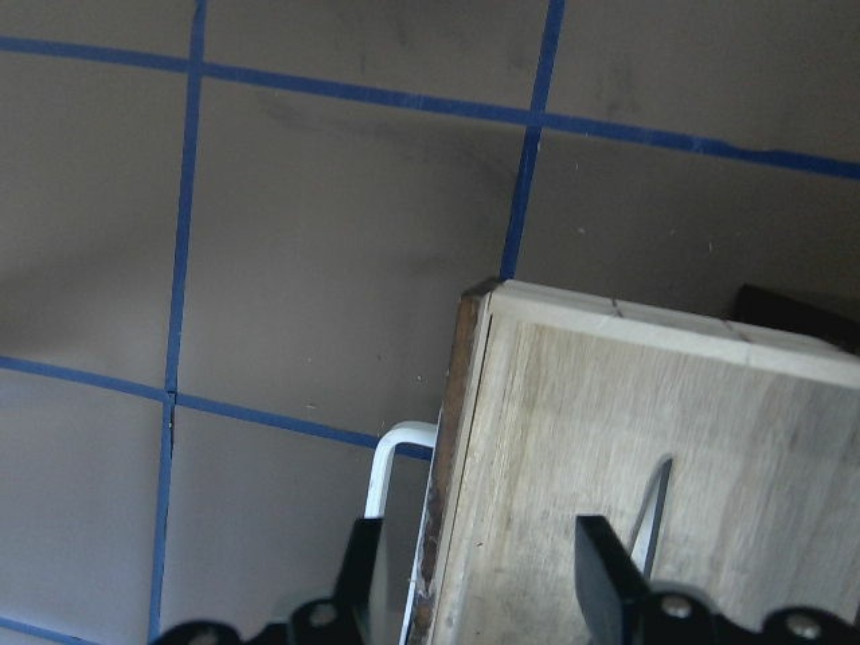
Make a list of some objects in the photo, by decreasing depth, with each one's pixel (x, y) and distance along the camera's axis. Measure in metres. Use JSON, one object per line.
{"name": "wooden box", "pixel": [559, 406], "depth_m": 0.323}
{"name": "white metal handle", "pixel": [411, 432], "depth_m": 0.306}

